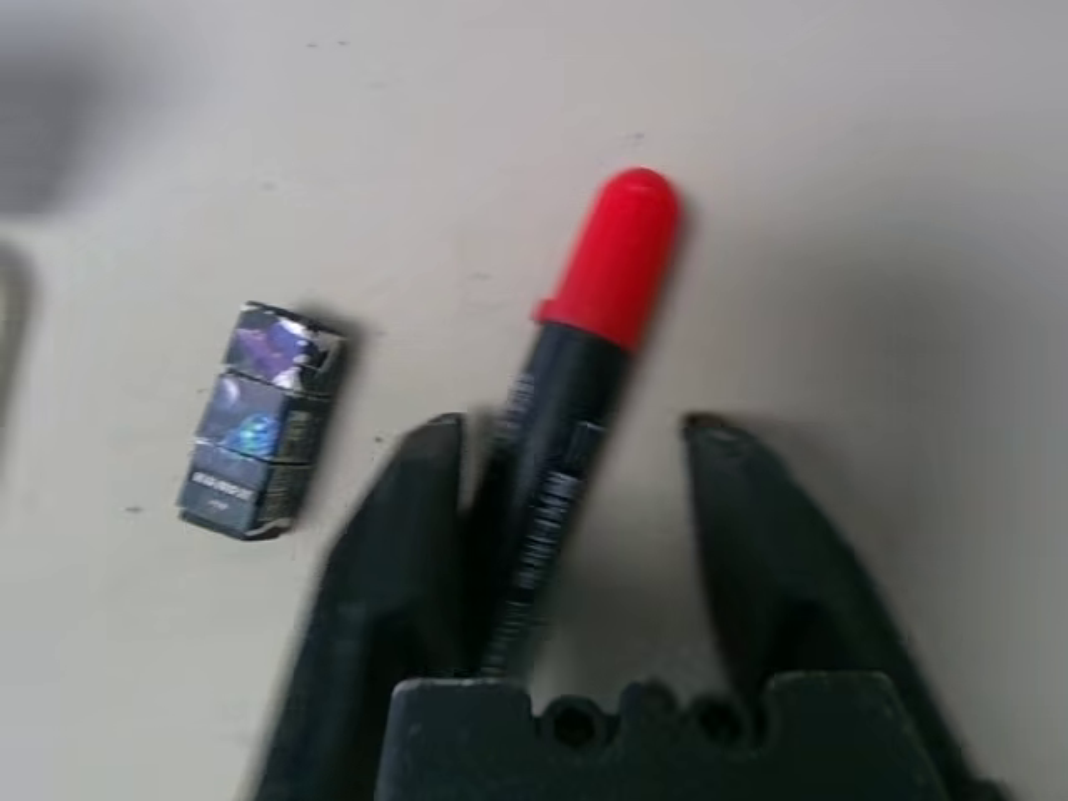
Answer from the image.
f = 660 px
How wide is the marker, so I know how far to open the claw? Answer in centimeters.
Around 1.9 cm, I'd say.
How long is the marker at its longest point? Answer in centimeters.
It's 9.3 cm long.
What distance separates the marker from the camera? Answer in centimeters.
The camera is 12.0 cm from the marker.
